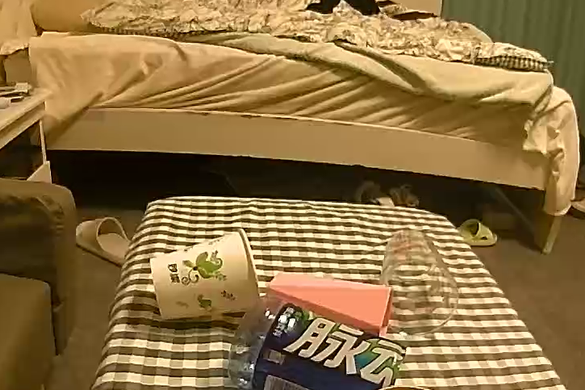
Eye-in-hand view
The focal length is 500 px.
### The pink carton — depth? Answer in cm. Number only.
36.5

### Point to the blue-labelled bottle, then give the depth in cm.
x=319, y=359, 30.0 centimetres

### The printed white paper cup — how wide is it in reality? Answer in cm. Number only.
8.1

### Locate the bed with one point.
x=286, y=93

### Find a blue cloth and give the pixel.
Not found.

